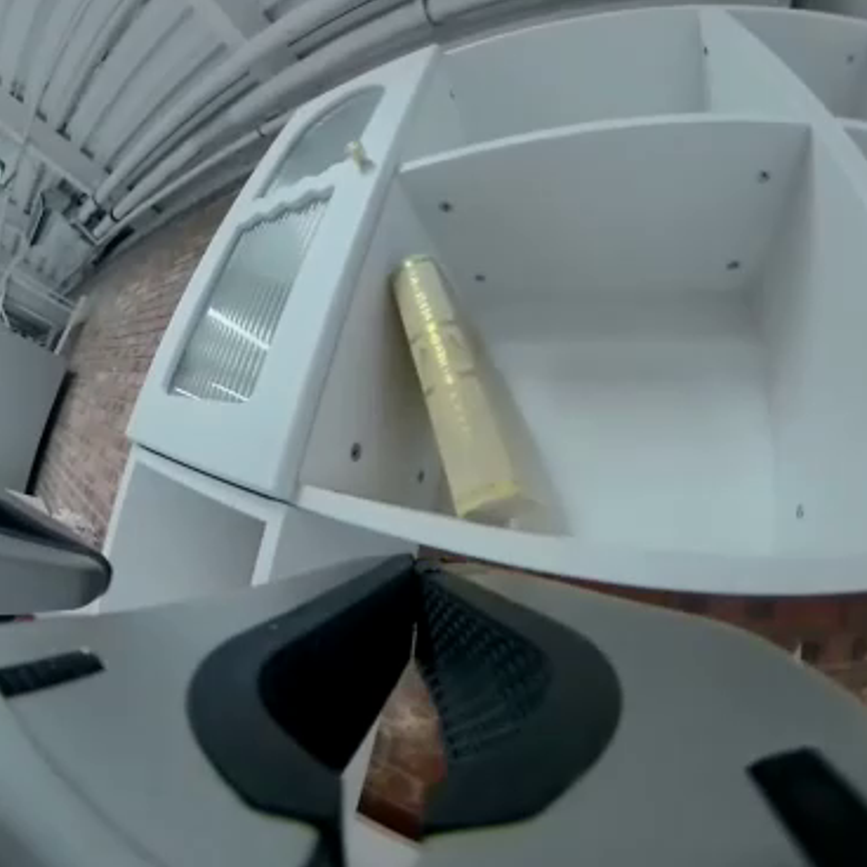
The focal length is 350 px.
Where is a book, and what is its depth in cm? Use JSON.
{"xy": [462, 394], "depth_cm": 24.2}
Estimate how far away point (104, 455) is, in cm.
107.8
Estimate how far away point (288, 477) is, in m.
0.23
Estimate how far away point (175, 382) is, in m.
0.36
